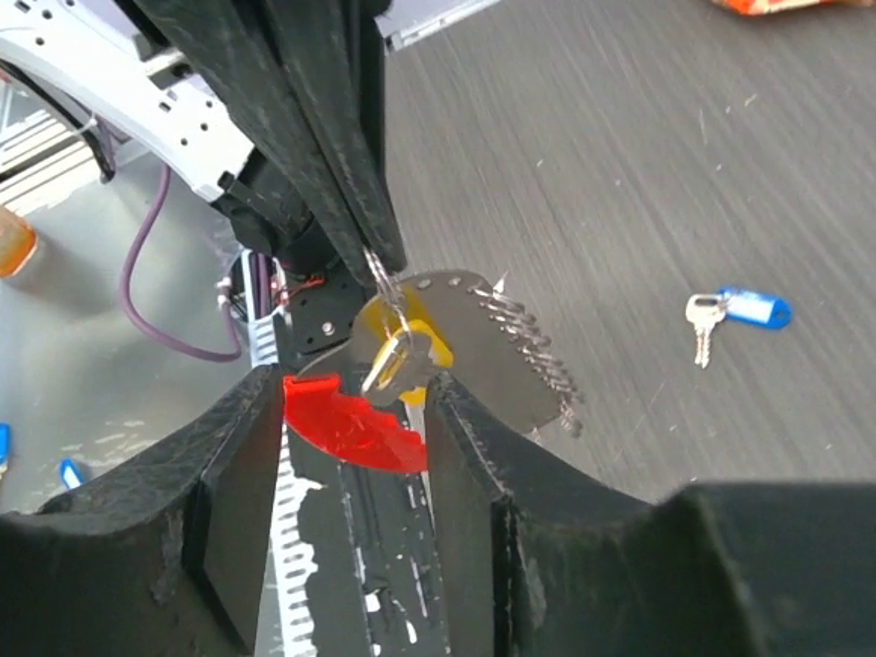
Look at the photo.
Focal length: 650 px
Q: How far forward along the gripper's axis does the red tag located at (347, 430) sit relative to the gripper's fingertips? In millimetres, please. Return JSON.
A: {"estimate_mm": 31}
